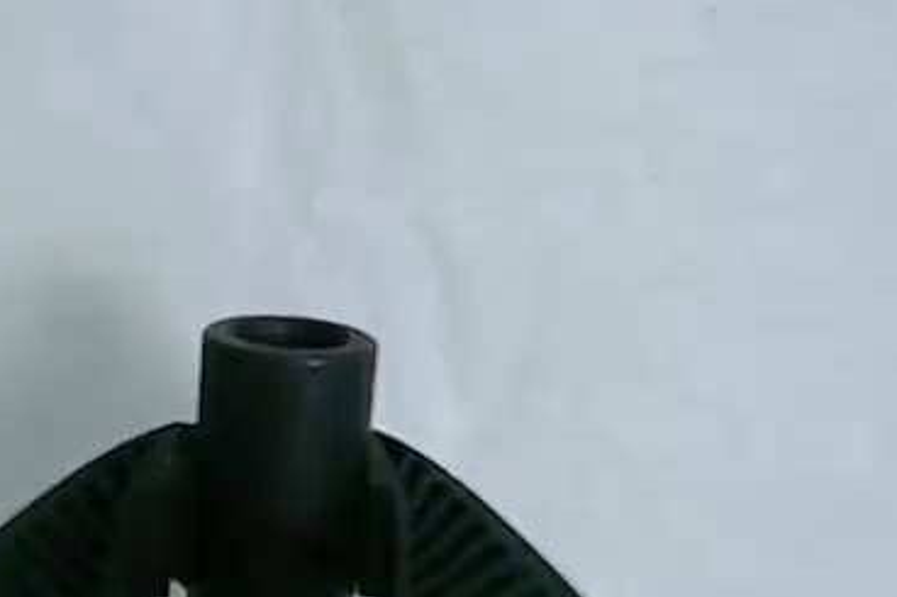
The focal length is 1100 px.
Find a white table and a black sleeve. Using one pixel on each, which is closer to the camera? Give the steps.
White table: pixel (608, 86), depth ≈ 18.2 cm
Black sleeve: pixel (283, 486), depth ≈ 12.4 cm
Compare the depths: 12.4 < 18.2
Answer: black sleeve
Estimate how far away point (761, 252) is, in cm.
17.8
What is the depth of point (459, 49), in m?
0.18
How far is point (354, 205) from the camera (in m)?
0.18
